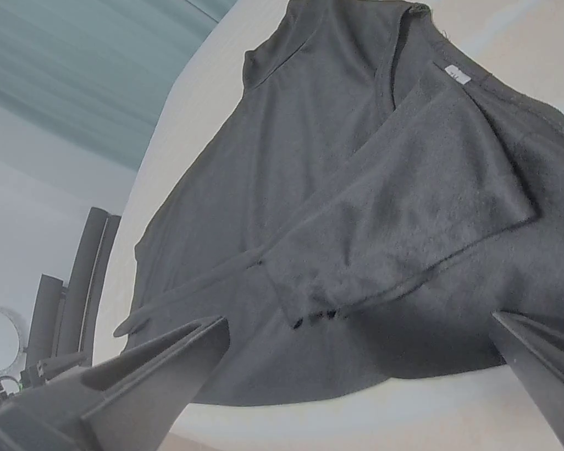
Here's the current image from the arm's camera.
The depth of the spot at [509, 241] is 8 centimeters.
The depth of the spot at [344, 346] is 13 centimeters.
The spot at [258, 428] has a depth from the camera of 18 centimeters.
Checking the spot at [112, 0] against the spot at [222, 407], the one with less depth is the spot at [222, 407].
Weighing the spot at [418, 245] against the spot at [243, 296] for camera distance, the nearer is the spot at [418, 245].
